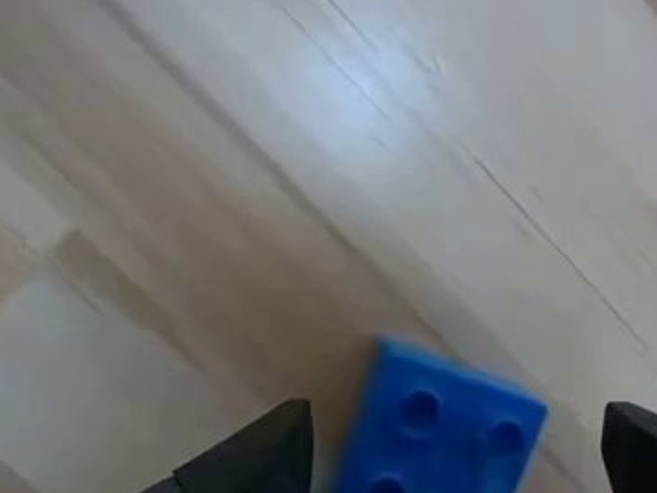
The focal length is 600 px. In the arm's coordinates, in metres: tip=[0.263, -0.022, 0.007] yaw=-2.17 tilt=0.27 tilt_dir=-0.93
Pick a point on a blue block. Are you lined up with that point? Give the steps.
Blue block: pixel (445, 433)
Where the gripper would land: (466, 424)
Error right in the picture ≈ -0.004 m
Error up in the picture ≈ -0.001 m
Picture right, in the arm's axes = (cos(yaw), sin(yaw)) = (cos(-2.17), sin(-2.17)) = (-0.564, -0.826)
Picture up, in the arm's axes = (-sin(yaw), cos(yaw)) = (0.826, -0.564)
Move = error right · picture right + error up · picture up = -0.004 · (-0.564, -0.826) + (-0.001) · (0.826, -0.564) = (0.001, 0.004) m
Target = tip + move = (0.263, -0.022) + (0.001, 0.004) = (0.264, -0.018) m
Distance to move = √(0.001² + 0.004²) = 0.004 m
Lined up (within 0.02 m)? 0.004 < 0.02, so yes
